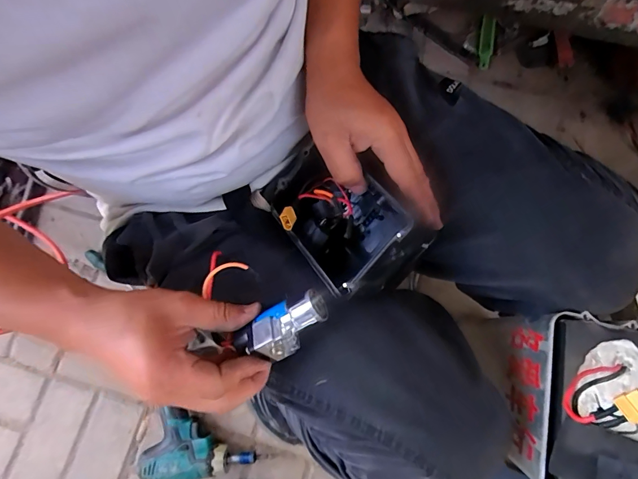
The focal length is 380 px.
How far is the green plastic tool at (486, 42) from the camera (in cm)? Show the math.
Edge pixels: (489, 14), (483, 69)
Physical span across the view ≈ 12.2 cm
Span in the image = √((489 - 483)² + (69 - 14)²) = 55 px
Distance from the camera = focal length × physical span / span in the image = 380 × 12.2 / 55 = 84.3 cm
